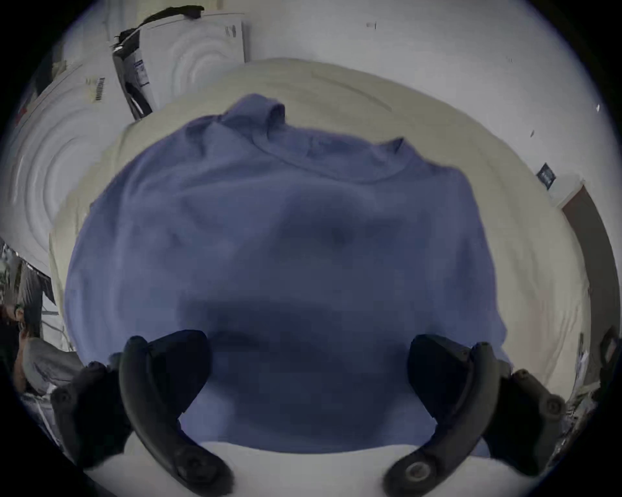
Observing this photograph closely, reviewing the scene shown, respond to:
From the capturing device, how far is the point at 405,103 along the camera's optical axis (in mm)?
272

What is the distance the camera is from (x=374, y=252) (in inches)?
4.53

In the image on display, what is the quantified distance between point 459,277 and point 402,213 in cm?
6.8

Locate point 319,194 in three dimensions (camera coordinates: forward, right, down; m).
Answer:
(0.128, 0.006, -0.039)

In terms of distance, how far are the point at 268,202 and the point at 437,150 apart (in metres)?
0.23

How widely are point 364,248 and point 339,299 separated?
0.04 metres

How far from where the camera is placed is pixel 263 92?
23.0 cm

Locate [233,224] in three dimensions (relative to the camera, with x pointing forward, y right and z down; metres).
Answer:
(0.116, -0.053, -0.017)

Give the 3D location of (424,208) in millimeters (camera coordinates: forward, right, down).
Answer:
(131, 93, -34)

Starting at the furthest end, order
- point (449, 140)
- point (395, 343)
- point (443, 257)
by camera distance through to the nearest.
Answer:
1. point (449, 140)
2. point (443, 257)
3. point (395, 343)

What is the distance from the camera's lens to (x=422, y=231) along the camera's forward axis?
0.12 meters

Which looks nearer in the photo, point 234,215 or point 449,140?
point 234,215

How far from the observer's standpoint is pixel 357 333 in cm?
9.5

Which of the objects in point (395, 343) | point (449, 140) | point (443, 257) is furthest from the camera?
point (449, 140)

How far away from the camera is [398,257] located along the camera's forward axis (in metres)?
0.12

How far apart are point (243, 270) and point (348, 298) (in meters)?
0.06

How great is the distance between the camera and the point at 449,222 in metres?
0.13

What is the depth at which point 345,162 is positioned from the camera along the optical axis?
14.6 cm

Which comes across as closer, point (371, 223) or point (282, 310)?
point (282, 310)

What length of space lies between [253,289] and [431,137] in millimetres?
301

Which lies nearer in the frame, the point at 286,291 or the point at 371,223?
the point at 286,291

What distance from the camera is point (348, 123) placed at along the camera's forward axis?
0.18 metres

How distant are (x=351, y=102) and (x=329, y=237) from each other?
250 millimetres
